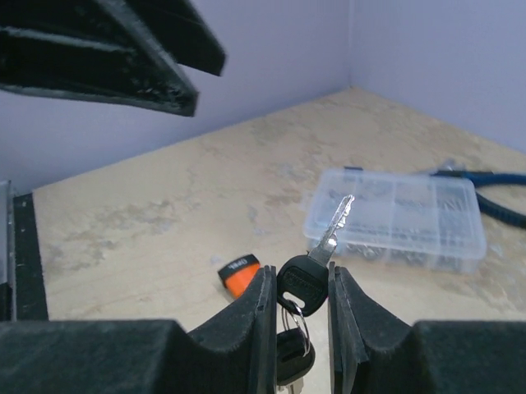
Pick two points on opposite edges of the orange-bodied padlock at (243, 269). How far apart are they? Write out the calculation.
Actual size ≈ 4.5 cm
Edges: (225, 287), (256, 258)
Apparent size = sqrt((256 - 225)^2 + (287 - 258)^2) = 42 px
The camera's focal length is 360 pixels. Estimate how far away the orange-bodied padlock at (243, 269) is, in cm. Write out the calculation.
Distance = focal length * actual size / apparent size = 360 * 4.5 / 42 = 38.6 cm
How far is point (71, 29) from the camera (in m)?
0.14
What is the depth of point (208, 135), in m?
0.71
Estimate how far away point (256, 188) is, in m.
0.55
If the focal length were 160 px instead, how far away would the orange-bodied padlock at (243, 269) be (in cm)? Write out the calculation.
Distance = focal length * actual size / apparent size = 160 * 4.5 / 42 = 17.1 cm
